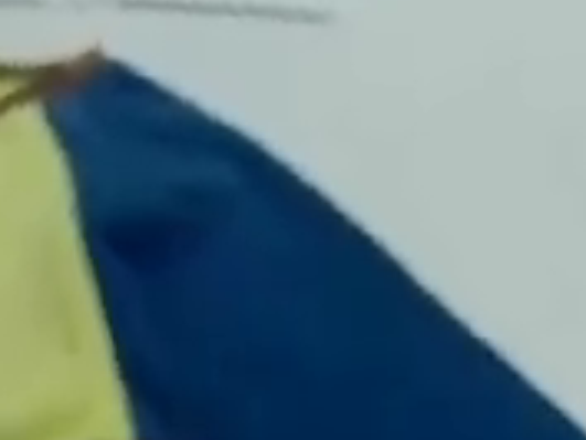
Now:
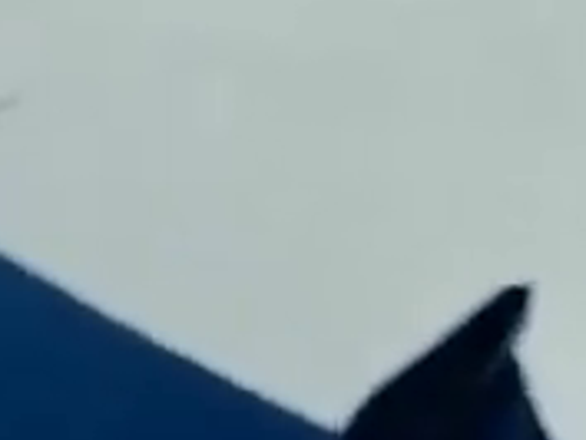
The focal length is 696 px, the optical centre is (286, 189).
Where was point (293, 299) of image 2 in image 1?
out of view
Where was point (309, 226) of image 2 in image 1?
out of view
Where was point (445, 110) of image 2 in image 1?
out of view
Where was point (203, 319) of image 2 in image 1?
[570, 346]
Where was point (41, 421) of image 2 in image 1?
[361, 415]
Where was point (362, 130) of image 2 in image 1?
out of view
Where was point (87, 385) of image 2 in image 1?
[429, 386]
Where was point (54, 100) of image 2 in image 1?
[374, 30]
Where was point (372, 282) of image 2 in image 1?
out of view
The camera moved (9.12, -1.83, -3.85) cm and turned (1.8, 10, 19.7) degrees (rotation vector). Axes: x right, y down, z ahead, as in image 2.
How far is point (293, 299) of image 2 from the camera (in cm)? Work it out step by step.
Match in image 1: out of view, so can't triangulate
Depth ≈ 23.9 cm
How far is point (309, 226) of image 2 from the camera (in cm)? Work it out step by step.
Match in image 1: out of view, so can't triangulate
Depth ≈ 26.4 cm
